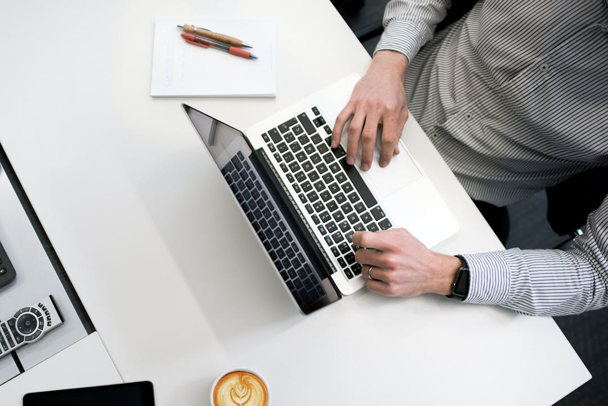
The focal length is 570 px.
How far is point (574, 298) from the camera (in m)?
0.918
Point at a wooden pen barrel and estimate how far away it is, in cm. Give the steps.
Position in the image: (212, 35)
Edge pixels: (183, 27), (242, 44)
Span in pixels = √((242 - 183)² + (44 - 27)²) = 61 px
Actual span ≈ 10.6 cm
Distance from the camera = focal length × actual span / span in pixels = 570 × 10.6 / 61 = 99.0 cm
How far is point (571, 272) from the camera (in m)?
0.916
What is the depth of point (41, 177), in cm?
94.1
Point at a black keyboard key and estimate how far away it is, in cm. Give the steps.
Position in the image: (358, 183)
Edge pixels: (342, 159), (374, 205)
Span in pixels = √((374 - 342)² + (205 - 159)²) = 56 px
Actual span ≈ 9.1 cm
Distance from the camera = focal length × actual span / span in pixels = 570 × 9.1 / 56 = 92.6 cm
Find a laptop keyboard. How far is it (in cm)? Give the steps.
Position in the image: (325, 186)
Edge pixels: (290, 119), (360, 272)
Span in pixels = √((360 - 290)² + (272 - 119)²) = 168 px
Actual span ≈ 27.0 cm
Distance from the camera = focal length × actual span / span in pixels = 570 × 27.0 / 168 = 91.6 cm
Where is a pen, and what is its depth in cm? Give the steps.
Position in the image: (218, 46)
Edge pixels: (182, 36), (257, 58)
Span in pixels = √((257 - 182)² + (58 - 36)²) = 78 px
Actual span ≈ 13.7 cm
Distance from the camera = focal length × actual span / span in pixels = 570 × 13.7 / 78 = 100.1 cm
